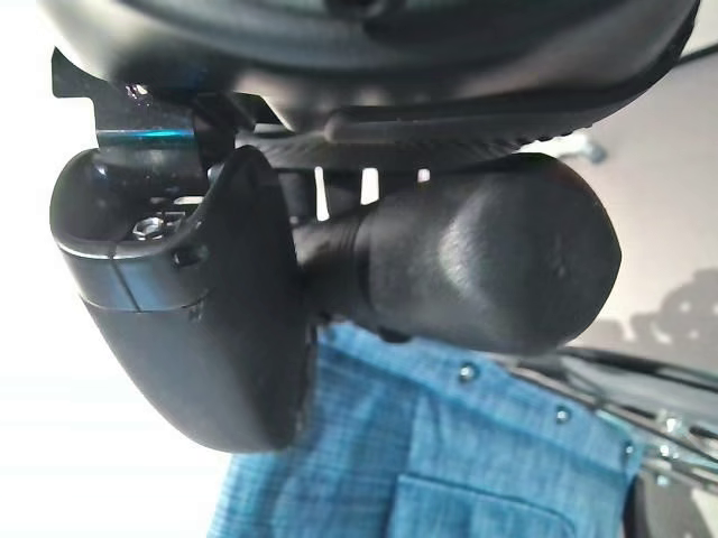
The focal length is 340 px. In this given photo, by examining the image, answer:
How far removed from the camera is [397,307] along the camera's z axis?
0.251ft

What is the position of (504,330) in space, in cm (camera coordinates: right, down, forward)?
(2.8, 1.0, 6.5)

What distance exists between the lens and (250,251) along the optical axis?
65 millimetres

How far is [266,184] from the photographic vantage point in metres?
0.068

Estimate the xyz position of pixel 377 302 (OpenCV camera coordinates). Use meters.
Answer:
(0.004, 0.005, 0.080)

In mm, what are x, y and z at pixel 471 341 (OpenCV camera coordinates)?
(23, 13, 71)

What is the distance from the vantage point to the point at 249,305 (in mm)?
67

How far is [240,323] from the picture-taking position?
0.216ft

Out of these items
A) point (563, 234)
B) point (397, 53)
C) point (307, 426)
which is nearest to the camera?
point (397, 53)

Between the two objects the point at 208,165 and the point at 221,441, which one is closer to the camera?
the point at 208,165

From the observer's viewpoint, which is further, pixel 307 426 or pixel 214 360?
pixel 307 426

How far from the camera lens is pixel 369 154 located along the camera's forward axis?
74 millimetres

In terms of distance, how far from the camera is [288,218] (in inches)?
3.06

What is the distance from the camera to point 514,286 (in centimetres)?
6.4

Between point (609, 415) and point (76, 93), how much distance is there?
35.9cm

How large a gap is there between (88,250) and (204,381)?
3.2 cm

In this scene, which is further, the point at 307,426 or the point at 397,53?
the point at 307,426

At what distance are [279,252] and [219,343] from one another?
23mm

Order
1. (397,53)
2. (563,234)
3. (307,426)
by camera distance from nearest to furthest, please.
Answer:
1. (397,53)
2. (563,234)
3. (307,426)

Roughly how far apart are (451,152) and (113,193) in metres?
0.062

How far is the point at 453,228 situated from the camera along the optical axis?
0.219 feet

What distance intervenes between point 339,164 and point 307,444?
151 millimetres
